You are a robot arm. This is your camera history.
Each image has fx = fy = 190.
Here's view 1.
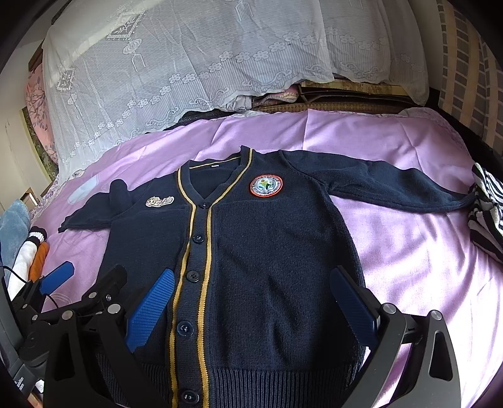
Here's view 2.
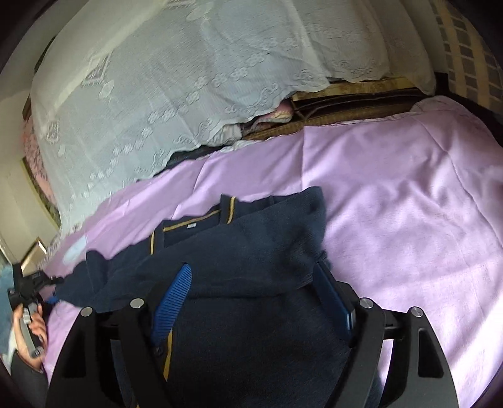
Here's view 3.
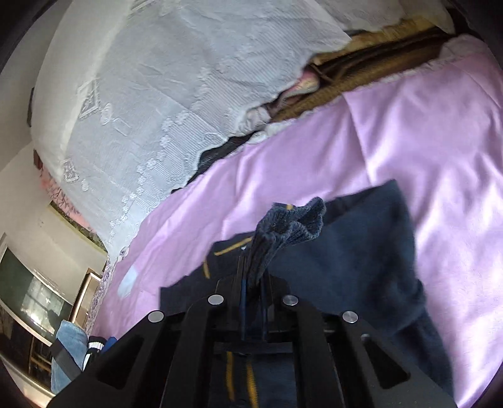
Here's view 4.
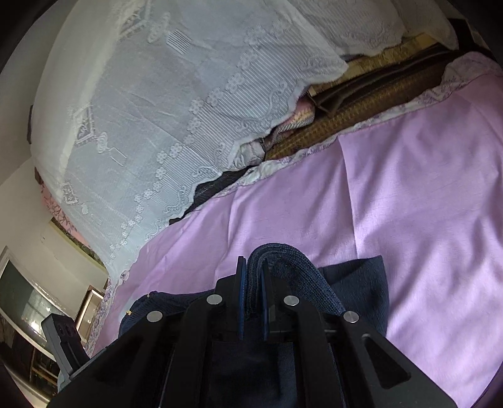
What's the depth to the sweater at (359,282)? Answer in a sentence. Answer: It's 15 centimetres away.
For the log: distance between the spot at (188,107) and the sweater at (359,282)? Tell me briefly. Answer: 51 centimetres or so.
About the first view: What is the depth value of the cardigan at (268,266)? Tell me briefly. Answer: Roughly 19 centimetres from the viewpoint.
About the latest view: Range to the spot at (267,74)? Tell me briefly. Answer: 33 centimetres from the camera.
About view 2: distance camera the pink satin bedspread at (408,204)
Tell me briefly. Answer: Maybe 17 centimetres.
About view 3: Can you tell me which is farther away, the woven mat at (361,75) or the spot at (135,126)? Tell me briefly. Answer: Looks like the spot at (135,126).
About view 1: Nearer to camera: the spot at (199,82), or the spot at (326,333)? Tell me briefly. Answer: The spot at (326,333).
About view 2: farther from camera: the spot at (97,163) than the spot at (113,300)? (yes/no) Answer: Yes.
